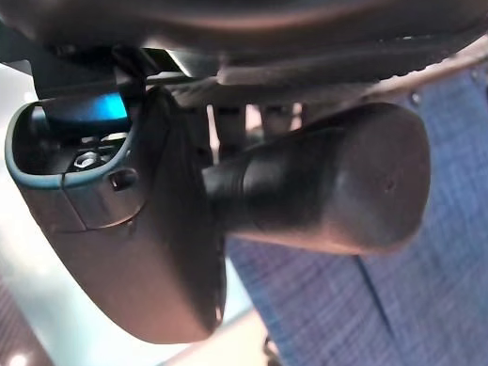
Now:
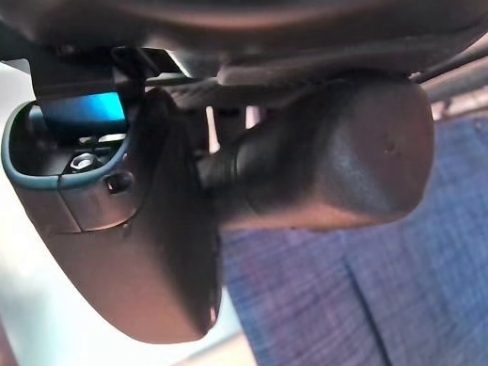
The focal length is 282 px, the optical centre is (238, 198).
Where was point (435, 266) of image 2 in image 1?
[427, 225]
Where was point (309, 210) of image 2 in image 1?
moved
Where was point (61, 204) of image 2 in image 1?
on the gripper
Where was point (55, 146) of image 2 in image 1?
on the gripper
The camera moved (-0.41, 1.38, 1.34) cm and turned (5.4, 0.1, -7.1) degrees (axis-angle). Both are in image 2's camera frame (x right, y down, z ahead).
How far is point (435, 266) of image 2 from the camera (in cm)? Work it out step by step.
Same point in image 1: (427, 225)
Lens distortion: small
Corrected for the turn = (427, 225) rotated by (-5.4, -0.1, 7.1) degrees = (423, 276)
Parallax in x = 423 - 435 = -12 px
Pixels from centre = 423 - 238 = 185 px
Depth = (focal length * move right - pixels from centre * move ahead) / parallax = (282 * (-0.41) - 185 * 1.34) / (-12) = (-115.62 - 247.9) / (-12) = -363.52 / (-12) = 30.3 cm
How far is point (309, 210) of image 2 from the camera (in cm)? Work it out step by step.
Same point in image 1: it moved, so can't triangulate
Estimated depth ~ 7.2 cm
